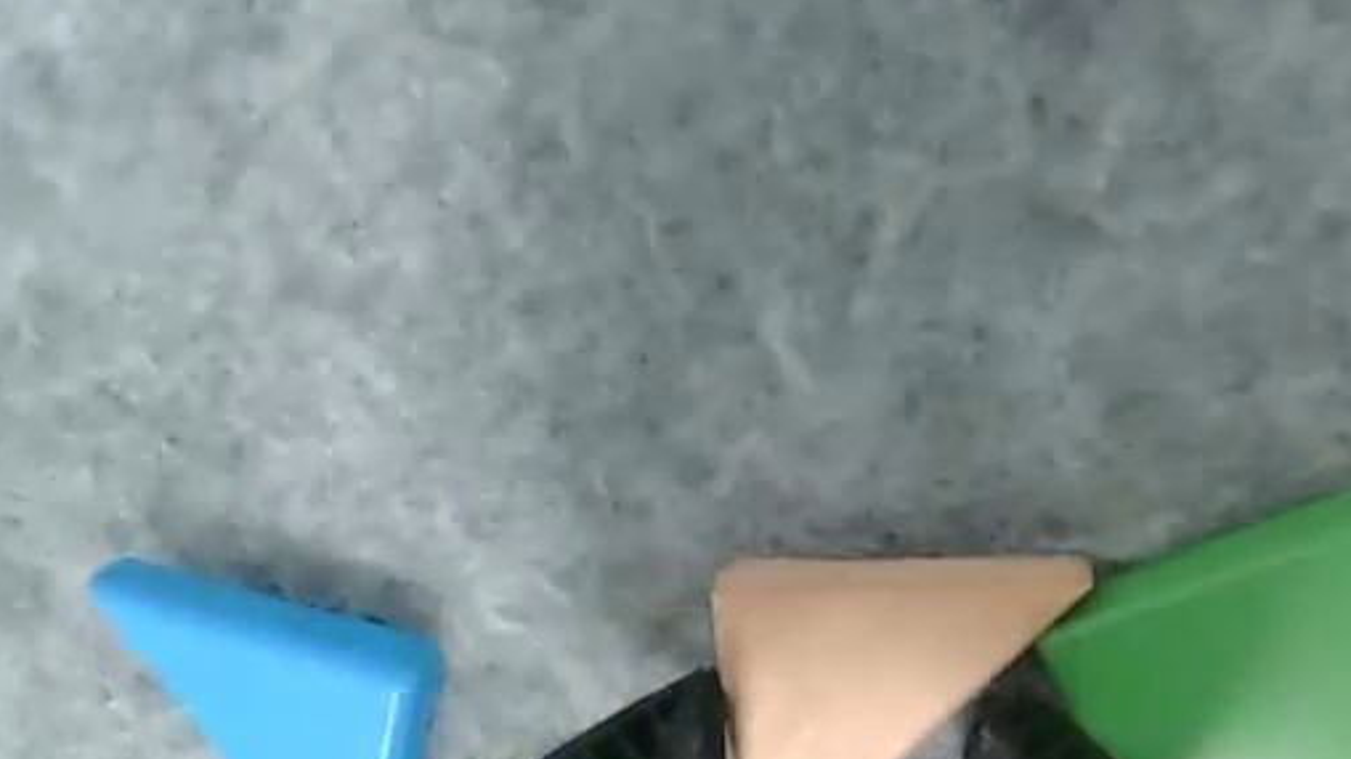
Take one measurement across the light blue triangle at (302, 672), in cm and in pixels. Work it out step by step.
Physical size ≈ 2.1 cm
Edge pixels: (214, 745), (368, 619)
Size in the image = √((368 − 214)² + (745 − 619)²) = 199 px
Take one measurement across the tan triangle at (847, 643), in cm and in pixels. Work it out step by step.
Physical size ≈ 2.2 cm
Edge pixels: (770, 558), (927, 731)
Size in the image = √((927 − 770)² + (731 − 558)²) = 234 px
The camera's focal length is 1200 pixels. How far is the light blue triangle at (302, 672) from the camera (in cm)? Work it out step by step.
Distance = focal length × physical size ÷ size in the image = 1200 × 2.1 ÷ 199 = 12.7 cm
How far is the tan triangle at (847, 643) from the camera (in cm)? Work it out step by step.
Distance = focal length × physical size ÷ size in the image = 1200 × 2.2 ÷ 234 = 11.3 cm
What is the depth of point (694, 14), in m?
0.104
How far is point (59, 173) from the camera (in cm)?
11.9
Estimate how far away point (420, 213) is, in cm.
11.4
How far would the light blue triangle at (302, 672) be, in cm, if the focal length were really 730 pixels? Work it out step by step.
Distance = focal length × physical size ÷ size in the image = 730 × 2.1 ÷ 199 = 7.7 cm
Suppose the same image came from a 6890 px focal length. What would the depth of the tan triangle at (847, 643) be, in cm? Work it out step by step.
Distance = focal length × physical size ÷ size in the image = 6890 × 2.2 ÷ 234 = 64.8 cm
